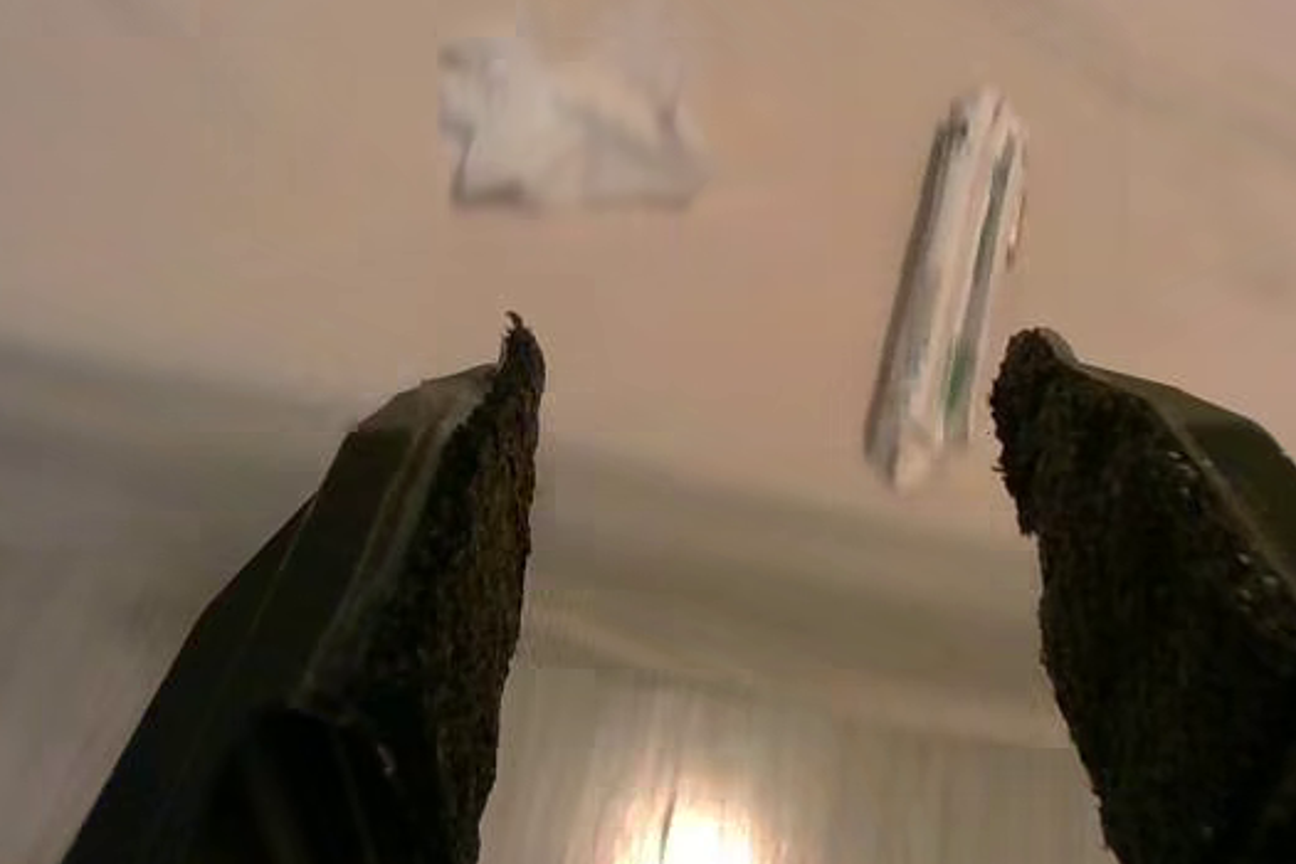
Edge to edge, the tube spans 31 millimeters.
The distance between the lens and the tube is 307 millimeters.
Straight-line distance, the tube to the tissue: 129 millimeters.
